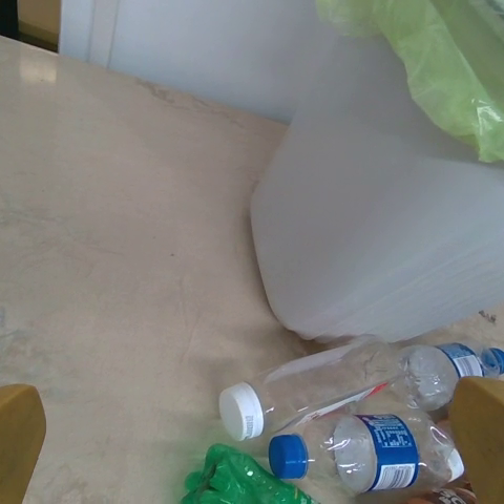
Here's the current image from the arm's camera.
How deep is the crinkly light green bag located at [491, 78] relative to the fingertips, in the gripper's pointing direction? (in centimetres)
12.3
Please state the horizontal and vertical adjustment that aligns the gripper's axis with the crinkly light green bag located at [491, 78]. (in centimetres) Count left and down as positive.
-10.9, -6.1
